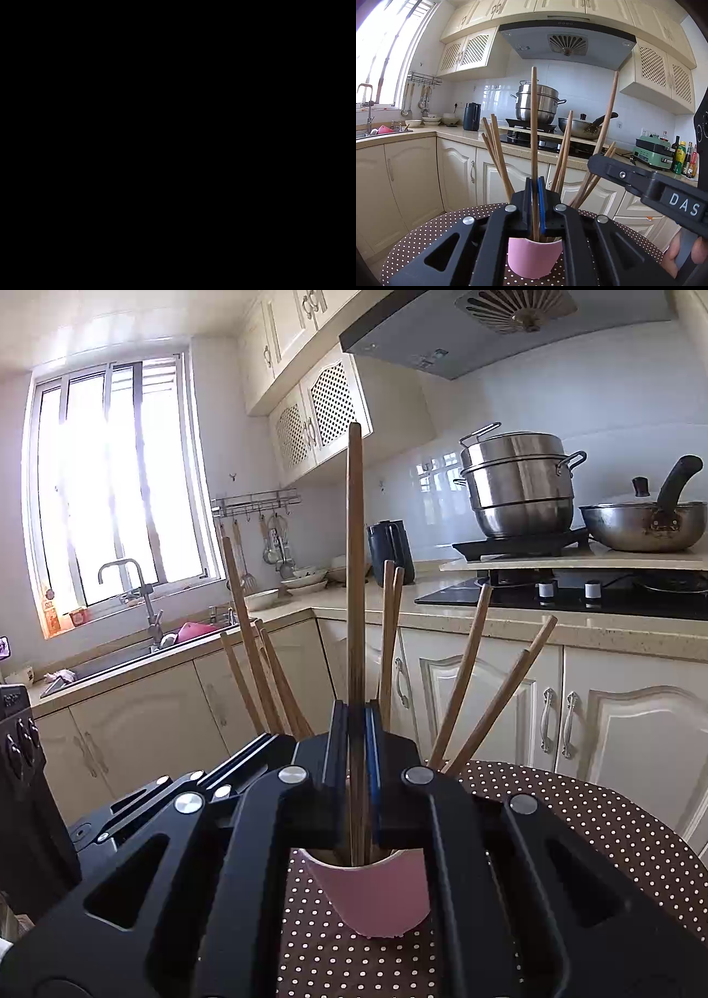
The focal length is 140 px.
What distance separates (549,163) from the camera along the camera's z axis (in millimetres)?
604

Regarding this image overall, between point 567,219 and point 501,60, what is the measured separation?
132.5 cm

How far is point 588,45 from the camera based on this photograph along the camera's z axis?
69.0 centimetres

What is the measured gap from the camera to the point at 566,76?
1.05 m

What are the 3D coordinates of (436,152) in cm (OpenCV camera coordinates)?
(-71.4, 3.7, 81.5)

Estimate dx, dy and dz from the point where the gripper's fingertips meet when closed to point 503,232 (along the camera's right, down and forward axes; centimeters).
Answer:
(-1.5, 0.9, -7.2)

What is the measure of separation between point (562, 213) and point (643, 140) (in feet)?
3.34

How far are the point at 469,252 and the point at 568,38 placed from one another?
1.07m

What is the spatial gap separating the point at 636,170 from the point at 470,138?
759mm

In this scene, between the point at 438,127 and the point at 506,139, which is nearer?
the point at 506,139

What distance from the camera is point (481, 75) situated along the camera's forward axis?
114.9 centimetres

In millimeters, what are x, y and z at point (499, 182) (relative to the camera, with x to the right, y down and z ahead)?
(-184, 189, 701)

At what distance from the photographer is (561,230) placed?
6.5 cm

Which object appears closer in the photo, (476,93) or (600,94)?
(600,94)

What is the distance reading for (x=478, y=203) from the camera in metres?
0.78

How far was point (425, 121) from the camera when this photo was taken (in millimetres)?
1007

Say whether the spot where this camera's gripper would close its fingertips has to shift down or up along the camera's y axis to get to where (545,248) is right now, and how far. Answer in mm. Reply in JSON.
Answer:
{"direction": "down", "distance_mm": 76}

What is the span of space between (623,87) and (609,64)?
238 mm

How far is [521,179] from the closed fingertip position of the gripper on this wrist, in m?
0.55

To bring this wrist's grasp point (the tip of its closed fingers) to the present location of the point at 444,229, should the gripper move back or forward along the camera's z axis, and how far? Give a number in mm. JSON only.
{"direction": "forward", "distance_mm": 64}

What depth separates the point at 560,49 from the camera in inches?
33.37

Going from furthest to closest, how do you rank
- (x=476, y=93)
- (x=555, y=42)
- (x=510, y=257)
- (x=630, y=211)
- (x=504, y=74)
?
(x=476, y=93) → (x=504, y=74) → (x=555, y=42) → (x=630, y=211) → (x=510, y=257)

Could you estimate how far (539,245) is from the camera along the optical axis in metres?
0.12

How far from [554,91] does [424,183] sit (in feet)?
3.65

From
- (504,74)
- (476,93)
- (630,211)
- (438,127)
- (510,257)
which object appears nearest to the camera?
(510,257)

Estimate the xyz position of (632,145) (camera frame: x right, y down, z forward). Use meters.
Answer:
(0.888, -0.016, 0.979)

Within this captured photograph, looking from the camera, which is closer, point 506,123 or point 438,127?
point 438,127
